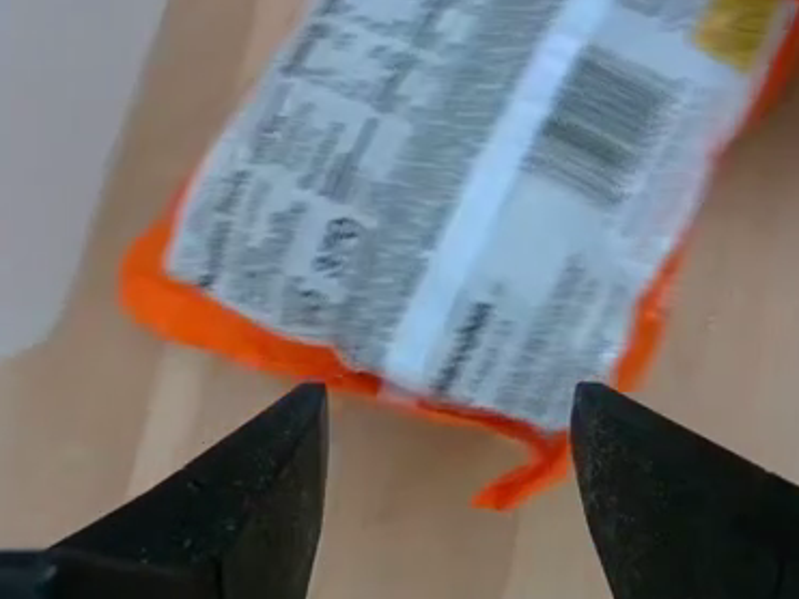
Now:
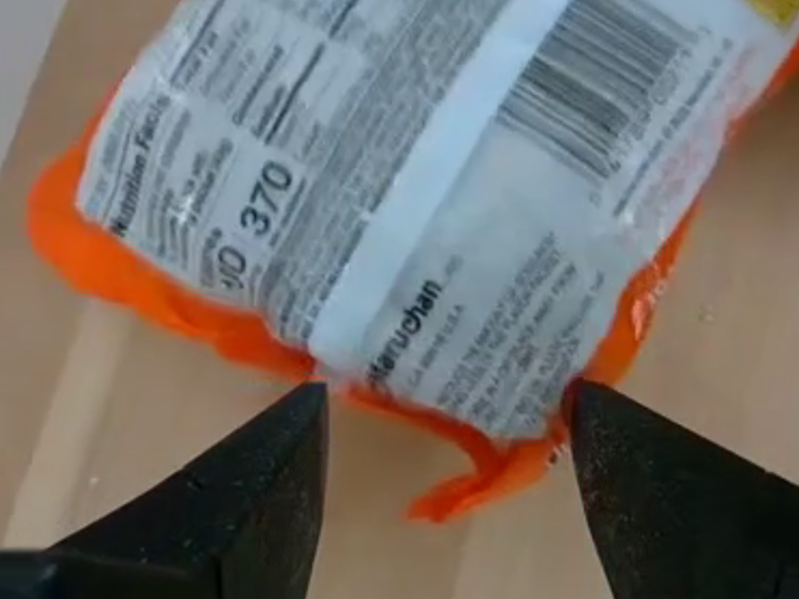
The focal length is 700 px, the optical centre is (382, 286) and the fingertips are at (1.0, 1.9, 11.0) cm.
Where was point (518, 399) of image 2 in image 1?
[561, 396]
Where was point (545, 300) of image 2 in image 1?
[576, 310]
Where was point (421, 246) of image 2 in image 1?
[470, 275]
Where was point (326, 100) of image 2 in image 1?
[381, 162]
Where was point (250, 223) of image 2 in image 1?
[323, 268]
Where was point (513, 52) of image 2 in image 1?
[529, 113]
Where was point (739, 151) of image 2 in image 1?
[723, 175]
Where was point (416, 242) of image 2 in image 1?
[466, 272]
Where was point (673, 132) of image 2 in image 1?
[665, 164]
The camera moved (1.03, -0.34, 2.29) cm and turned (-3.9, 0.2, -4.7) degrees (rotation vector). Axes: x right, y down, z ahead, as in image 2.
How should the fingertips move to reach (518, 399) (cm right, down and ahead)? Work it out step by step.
Match in image 1: (561, 396)
Lens distortion: small
With the camera's turn undone = (561, 396) rotated by (3.9, -0.2, 4.7) degrees = (549, 362)
Shift in y = 362 − 399 = -37 px
Pixels from centre = 362 − 286 = 76 px
Depth = (focal length × move down − pixels from centre × move ahead) ÷ shift = (700 × (-0.34) − 76 × 2.29) ÷ (-37) = (-238 − 174.04) ÷ (-37) = -412.04 ÷ (-37) = 11.1 cm
Right of the camera = (x − centre x) × depth ÷ focal length = (518 − 382) × 11.1 ÷ 700 = 2.2 cm
Down from the camera = (y − centre y) × depth ÷ focal length = (399 − 286) × 11.1 ÷ 700 = 1.8 cm
From the fingertips = (right, down, depth) − fingertips = (2.2, 1.8, 11.1) − (1.0, 1.9, 11.0) = (1.2, -0.1, 0.1) cm
Between the fingers? yes
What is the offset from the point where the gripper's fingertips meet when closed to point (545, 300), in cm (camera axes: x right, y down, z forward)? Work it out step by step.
Match in image 1: (576, 310)
Lens distortion: small
With the camera's turn undone = (576, 310) rotated by (3.9, -0.2, 4.7) degrees = (573, 278)
Shift in x = 573 − 545 = 28 px
Pixels from centre = 573 − 382 = 191 px
Depth = (focal length × move right − pixels from centre × move ahead) ÷ shift = (700 × 1.03 − 191 × 2.29) ÷ 28 = (721 − 437.39) ÷ 28 = 283.61 ÷ 28 = 10.1 cm
Right of the camera = (x − centre x) × depth ÷ focal length = (545 − 382) × 10.1 ÷ 700 = 2.4 cm
Down from the camera = (y − centre y) × depth ÷ focal length = (300 − 286) × 10.1 ÷ 700 = 0.2 cm
From the fingertips = (right, down, depth) − fingertips = (2.4, 0.2, 10.1) − (1.0, 1.9, 11.0) = (1.4, -1.7, -0.9) cm
Between the fingers? no
